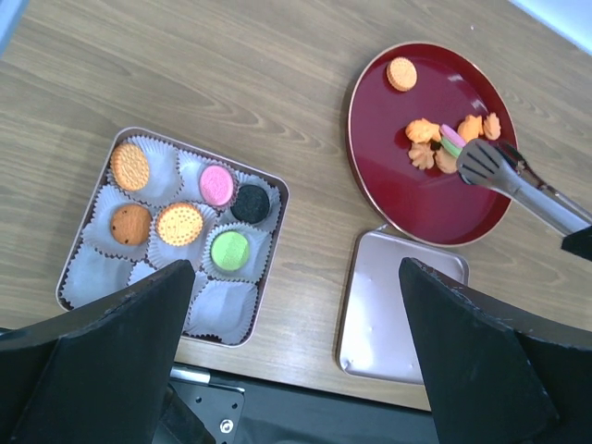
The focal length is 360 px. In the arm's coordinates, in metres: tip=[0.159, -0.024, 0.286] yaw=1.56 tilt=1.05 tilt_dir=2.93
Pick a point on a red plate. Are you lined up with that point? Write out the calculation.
Red plate: pixel (442, 212)
Where the gripper would land if lowered vertically: (218, 272)
Offset right in the picture ≈ 0.322 m
Offset up in the picture ≈ 0.085 m
Picture right, in the arm's axes = (cos(yaw), sin(yaw)) = (cos(1.56), sin(1.56)) = (0.011, 1.000)
Picture up, in the arm's axes = (-sin(yaw), cos(yaw)) = (-1.000, 0.011)
Move = offset right · picture right + offset up · picture up = 0.322 · (0.011, 1.000) + 0.085 · (-1.000, 0.011) = (-0.081, 0.323) m
Goal = tip + move = (0.159, -0.024) + (-0.081, 0.323) = (0.078, 0.299) m
Length of the move = √((-0.081)² + 0.323²) = 0.333 m
Lined up (within 0.02 m)? 0.333 ≥ 0.02, so no
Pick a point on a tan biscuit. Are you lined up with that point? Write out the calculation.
Tan biscuit: pixel (130, 221)
Where the gripper would land if lowered vertically: (218, 272)
Offset right in the picture ≈ -0.092 m
Offset up in the picture ≈ 0.052 m
Picture right, in the arm's axes = (cos(yaw), sin(yaw)) = (cos(1.56), sin(1.56)) = (0.011, 1.000)
Picture up, in the arm's axes = (-sin(yaw), cos(yaw)) = (-1.000, 0.011)
Move = offset right · picture right + offset up · picture up = -0.092 · (0.011, 1.000) + 0.052 · (-1.000, 0.011) = (-0.053, -0.091) m
Goal = tip + move = (0.159, -0.024) + (-0.053, -0.091) = (0.106, -0.115) m
Length of the move = √((-0.053)² + (-0.091)²) = 0.105 m
Lined up (within 0.02 m)? 0.105 ≥ 0.02, so no
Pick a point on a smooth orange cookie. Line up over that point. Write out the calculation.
Smooth orange cookie: pixel (179, 222)
Where the gripper would land if lowered vertically: (218, 272)
Offset right in the picture ≈ -0.043 m
Offset up in the picture ≈ 0.052 m
Picture right, in the arm's axes = (cos(yaw), sin(yaw)) = (cos(1.56), sin(1.56)) = (0.011, 1.000)
Picture up, in the arm's axes = (-sin(yaw), cos(yaw)) = (-1.000, 0.011)
Move = offset right · picture right + offset up · picture up = -0.043 · (0.011, 1.000) + 0.052 · (-1.000, 0.011) = (-0.052, -0.042) m
Goal = tip + move = (0.159, -0.024) + (-0.052, -0.042) = (0.107, -0.066) m
Length of the move = √((-0.052)² + (-0.042)²) = 0.067 m
Already lined up (within 0.02 m)? 0.067 ≥ 0.02, so no
